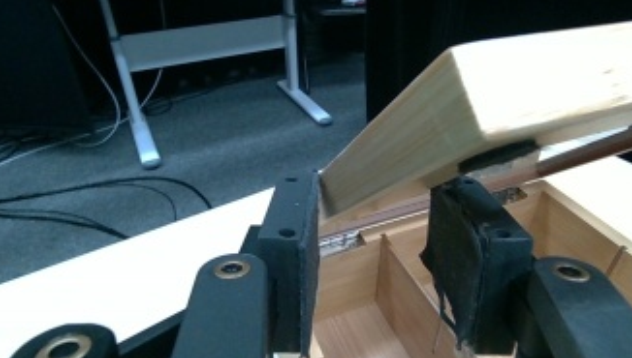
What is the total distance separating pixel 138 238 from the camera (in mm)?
393

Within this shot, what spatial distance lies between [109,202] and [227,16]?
1.014 meters

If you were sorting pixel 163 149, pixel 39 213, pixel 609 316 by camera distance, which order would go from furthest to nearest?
pixel 163 149
pixel 39 213
pixel 609 316

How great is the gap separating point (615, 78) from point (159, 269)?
0.360 metres

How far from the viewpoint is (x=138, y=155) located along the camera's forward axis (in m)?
1.772

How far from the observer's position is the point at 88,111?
183.1 centimetres

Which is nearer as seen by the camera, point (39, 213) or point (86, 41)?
point (39, 213)

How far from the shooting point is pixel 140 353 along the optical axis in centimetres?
6.5

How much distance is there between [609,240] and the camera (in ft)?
0.874

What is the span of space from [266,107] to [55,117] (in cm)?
91.6

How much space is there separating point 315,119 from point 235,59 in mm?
778

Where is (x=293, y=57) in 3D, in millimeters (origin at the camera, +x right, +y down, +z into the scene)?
(-107, -603, 2095)

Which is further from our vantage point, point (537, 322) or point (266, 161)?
point (266, 161)

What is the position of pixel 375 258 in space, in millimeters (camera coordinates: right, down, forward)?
(42, 56, 296)

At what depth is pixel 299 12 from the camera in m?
2.067

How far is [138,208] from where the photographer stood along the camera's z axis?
4.857 feet

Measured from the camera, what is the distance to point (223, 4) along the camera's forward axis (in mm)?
1955
